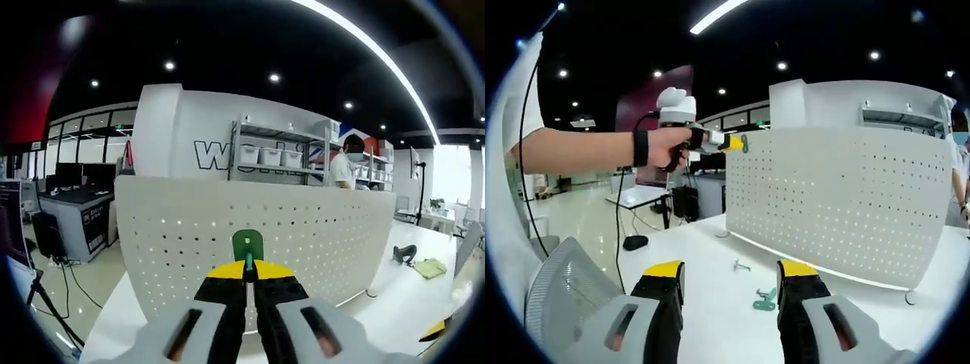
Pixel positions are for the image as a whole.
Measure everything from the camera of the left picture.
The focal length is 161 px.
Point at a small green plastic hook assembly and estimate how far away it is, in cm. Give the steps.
Pixel: (249, 247)
Opposite edges: (233, 251), (263, 249)
Size in pixels = √((263 - 233)² + (251 - 249)²) = 30 px
Actual size ≈ 2.4 cm
Depth = focal length × actual size / size in pixels = 161 × 2.4 / 30 = 12.9 cm
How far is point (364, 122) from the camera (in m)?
3.255
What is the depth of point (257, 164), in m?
2.173
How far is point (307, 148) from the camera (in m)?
2.932
